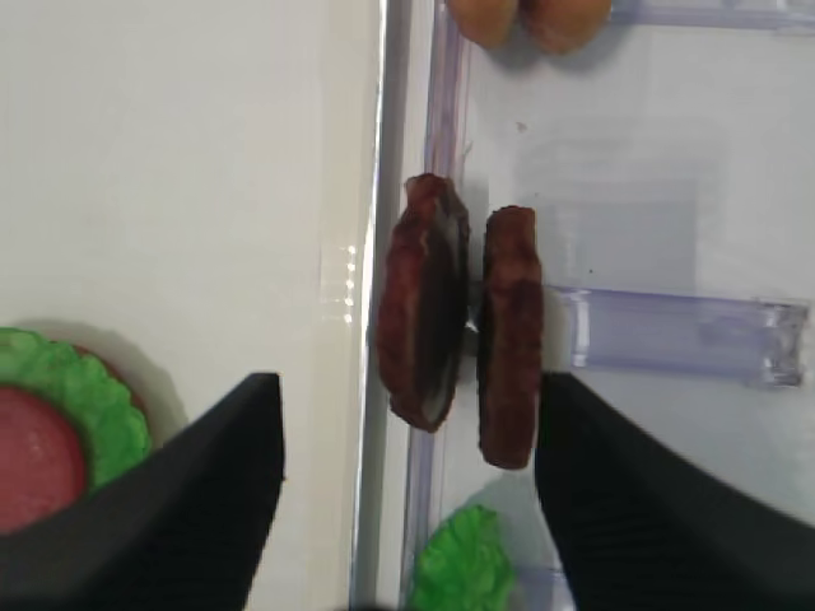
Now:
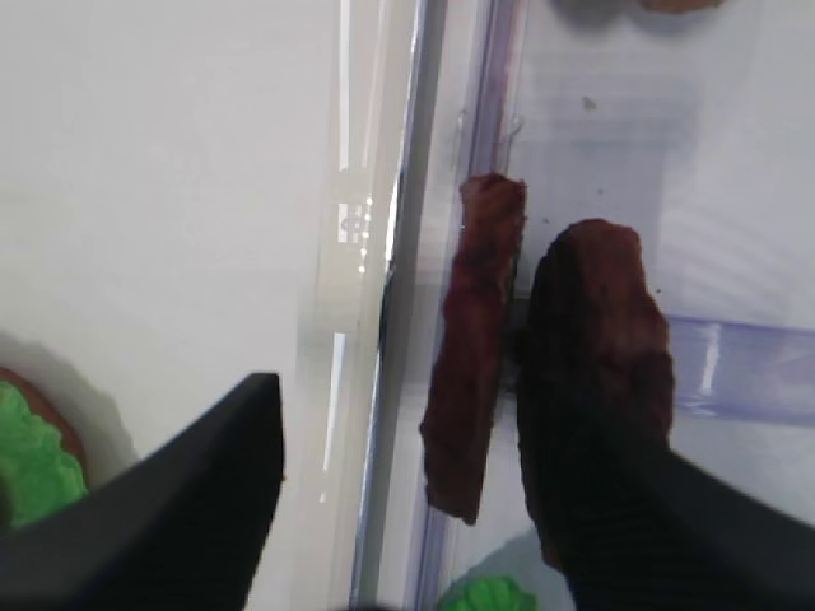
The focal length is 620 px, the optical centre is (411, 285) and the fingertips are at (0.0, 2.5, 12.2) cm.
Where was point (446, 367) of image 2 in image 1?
[386, 298]
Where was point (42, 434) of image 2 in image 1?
[116, 393]
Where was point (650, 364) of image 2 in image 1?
[524, 288]
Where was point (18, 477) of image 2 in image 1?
[98, 427]
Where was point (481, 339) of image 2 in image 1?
[408, 277]
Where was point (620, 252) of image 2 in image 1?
[516, 222]
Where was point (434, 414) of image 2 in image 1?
[380, 331]
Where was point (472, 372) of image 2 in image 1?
[402, 298]
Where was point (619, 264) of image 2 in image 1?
[512, 229]
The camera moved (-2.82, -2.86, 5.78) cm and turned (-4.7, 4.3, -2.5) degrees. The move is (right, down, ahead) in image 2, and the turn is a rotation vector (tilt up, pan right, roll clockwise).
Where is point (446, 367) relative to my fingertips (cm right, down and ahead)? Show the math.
In image 1: (386, 298)
Lens distortion: small
Without the rotation = (386, 298) rotated by (4.7, -4.3, 2.5) degrees = (340, 245)
Parallax in y = 245 − 367 = -122 px
Pixels from centre = 245 − 285 = -40 px
Depth = (focal length × move down − pixels from centre × move ahead) / parallax = (620 × (-2.86) − (-40) × 5.78) / (-122) = (-1773.2 − (-231.2)) / (-122) = -1542 / (-122) = 12.6 cm
Right of the camera = (x − centre x) × depth / focal length = (446 − 411) × 12.6 / 620 = 0.7 cm
Down from the camera = (y − centre y) × depth / focal length = (367 − 285) × 12.6 / 620 = 1.7 cm
From the fingertips = (right, down, depth) − fingertips = (0.7, 1.7, 12.6) − (0.0, 2.5, 12.2) = (0.7, -0.8, 0.4) cm
Would the fingertips close on that exact spot? maybe
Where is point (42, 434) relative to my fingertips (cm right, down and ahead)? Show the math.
In image 1: (116, 393)
Lens distortion: small
Without the rotation = (116, 393) rotated by (4.7, -4.3, 2.5) degrees = (57, 330)
Parallax in y = 330 − 434 = -104 px
Pixels from centre = 330 − 285 = 45 px
Depth = (focal length × move down − pixels from centre × move ahead) / parallax = (620 × (-2.86) − 45 × 5.78) / (-104) = (-1773.2 − 260.1) / (-104) = -2033.3 / (-104) = 19.6 cm
Right of the camera = (x − centre x) × depth / focal length = (42 − 411) × 19.6 / 620 = -11.7 cm
Down from the camera = (y − centre y) × depth / focal length = (434 − 285) × 19.6 / 620 = 4.7 cm
From the fingertips = (right, down, depth) − fingertips = (-11.7, 4.7, 19.6) − (0.0, 2.5, 12.2) = (-11.7, 2.2, 7.4) cm
Would the fingertips close on that exact spot? no
